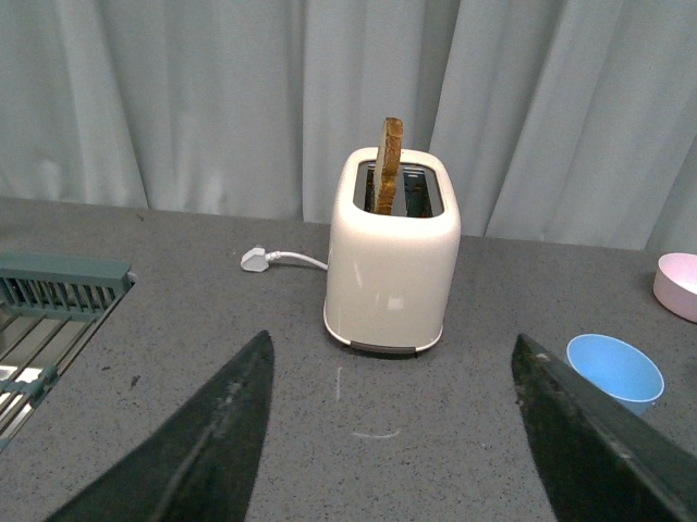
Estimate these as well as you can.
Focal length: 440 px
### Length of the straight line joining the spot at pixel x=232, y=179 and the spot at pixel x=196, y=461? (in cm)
69.0 cm

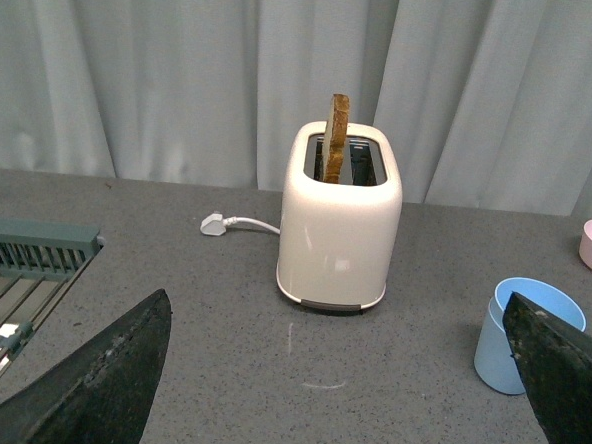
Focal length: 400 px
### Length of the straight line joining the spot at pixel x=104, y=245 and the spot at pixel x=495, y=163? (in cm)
63.6 cm

